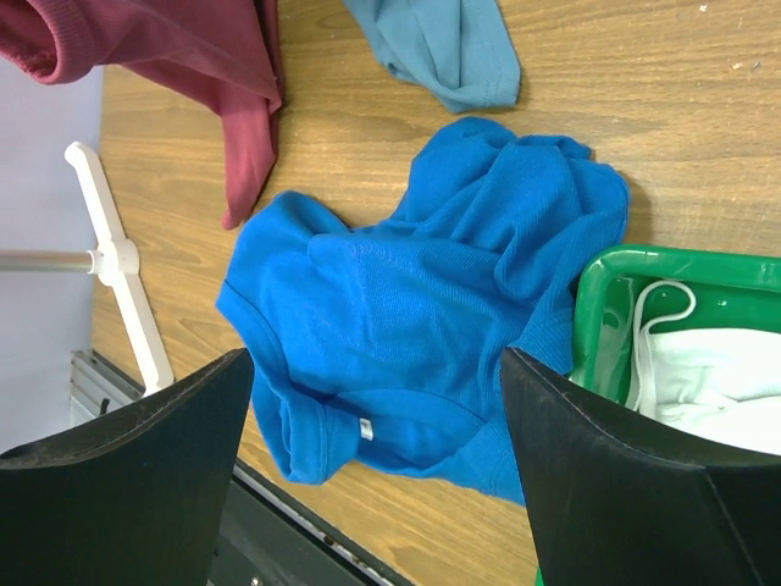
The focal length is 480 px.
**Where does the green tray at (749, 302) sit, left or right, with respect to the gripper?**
right

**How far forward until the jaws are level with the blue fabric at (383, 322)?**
0.096 meters

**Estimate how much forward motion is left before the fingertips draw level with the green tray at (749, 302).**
0.052 meters

